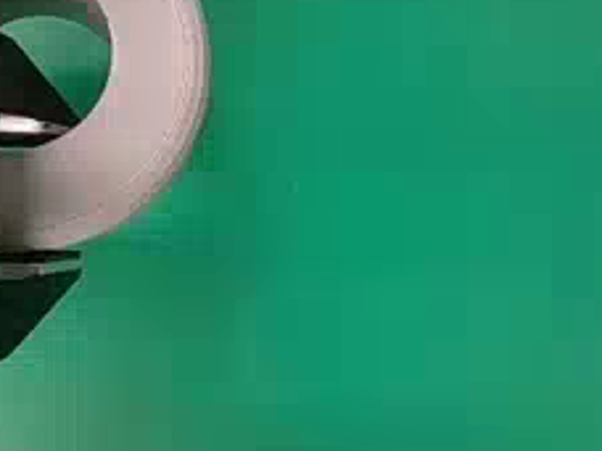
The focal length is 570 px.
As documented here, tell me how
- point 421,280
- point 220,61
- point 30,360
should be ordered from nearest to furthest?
point 30,360, point 220,61, point 421,280

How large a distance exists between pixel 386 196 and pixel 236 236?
0.271 ft

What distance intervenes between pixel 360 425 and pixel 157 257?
134 millimetres

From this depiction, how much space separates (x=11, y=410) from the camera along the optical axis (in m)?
0.239

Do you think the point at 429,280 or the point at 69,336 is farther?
the point at 429,280

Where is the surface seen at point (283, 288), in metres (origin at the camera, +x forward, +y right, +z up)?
(0.277, -0.008, -0.030)

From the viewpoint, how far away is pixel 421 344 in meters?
0.306

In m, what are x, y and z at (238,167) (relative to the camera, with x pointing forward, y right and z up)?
(0.268, -0.029, 0.028)

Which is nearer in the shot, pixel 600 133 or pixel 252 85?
pixel 252 85

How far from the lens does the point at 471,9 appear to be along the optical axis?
0.314 metres

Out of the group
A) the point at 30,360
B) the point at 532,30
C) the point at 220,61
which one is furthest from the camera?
the point at 532,30

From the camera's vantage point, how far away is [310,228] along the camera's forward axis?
0.281 metres

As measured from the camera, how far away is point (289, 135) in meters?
0.277

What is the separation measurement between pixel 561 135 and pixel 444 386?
0.539ft

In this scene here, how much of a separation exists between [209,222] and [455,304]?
0.143 metres

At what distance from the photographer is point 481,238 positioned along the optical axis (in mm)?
319

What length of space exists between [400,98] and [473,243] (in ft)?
0.298

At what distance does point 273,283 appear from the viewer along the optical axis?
0.275m

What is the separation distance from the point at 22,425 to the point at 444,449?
210 millimetres

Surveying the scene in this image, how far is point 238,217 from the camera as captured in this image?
0.882ft

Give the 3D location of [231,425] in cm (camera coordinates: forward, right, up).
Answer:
(26.9, -3.2, -9.3)

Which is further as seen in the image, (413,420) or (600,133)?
(600,133)

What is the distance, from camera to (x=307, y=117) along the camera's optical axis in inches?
11.03
